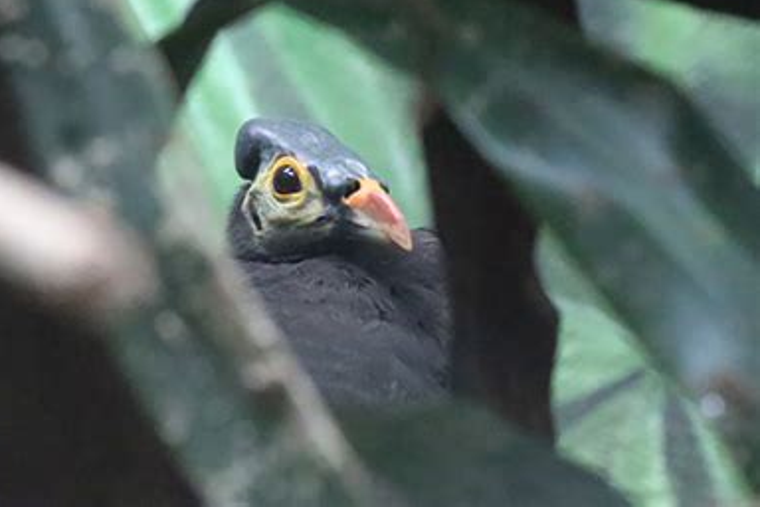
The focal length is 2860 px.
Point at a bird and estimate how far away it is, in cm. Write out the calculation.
Location: (341, 266)
Opposite edges: (252, 119), (420, 401)
Size in the image = √((420 − 252)² + (401 − 119)²) = 328 px
Actual size ≈ 17.0 cm
Depth = focal length × actual size ÷ size in the image = 2860 × 17.0 ÷ 328 = 148.2 cm
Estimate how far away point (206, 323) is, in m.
0.76
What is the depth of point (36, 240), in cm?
70.4
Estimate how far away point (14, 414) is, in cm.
85.6
